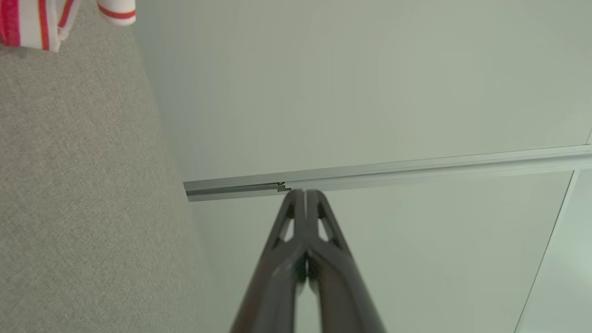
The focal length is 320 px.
Distance, the surface at 129,305 to the surface at 15,86? Answer: Straight line: 7.2 inches.
Distance, the surface at 301,21 to the surface at 503,281? Answer: Straight line: 39.6 inches.
Distance, the surface at 152,77 to the surface at 538,182? Answer: Straight line: 38.3 inches.
Along the camera's optical axis, how much farther is the surface at 503,281 than the surface at 152,77? Answer: My estimate is 13.2 inches.
What's the distance from my viewpoint to the surface at 129,305? Answer: 10.6 inches or so.
For this image, determine the depth of the surface at 538,182. Answer: 32.0 inches or so.
I'm trying to figure out how much farther back the surface at 301,21 is than the surface at 15,86. Any idea? Answer: About 17.0 inches.
